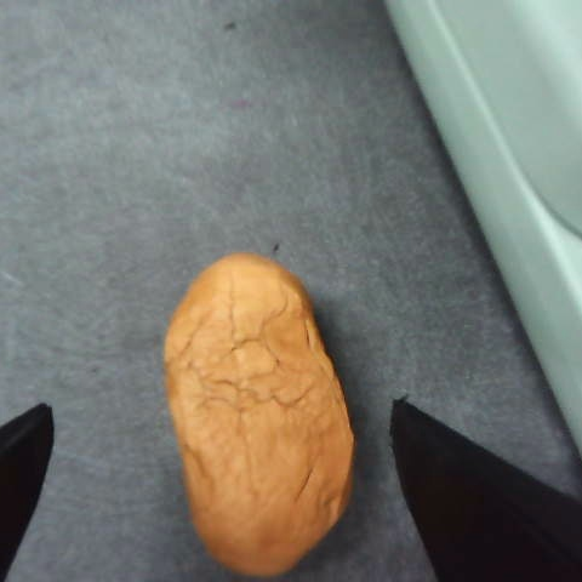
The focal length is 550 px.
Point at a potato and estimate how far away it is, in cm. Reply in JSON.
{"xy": [258, 412], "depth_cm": 14.6}
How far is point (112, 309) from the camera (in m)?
0.203
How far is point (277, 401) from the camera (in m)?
0.147
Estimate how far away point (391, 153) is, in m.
0.226
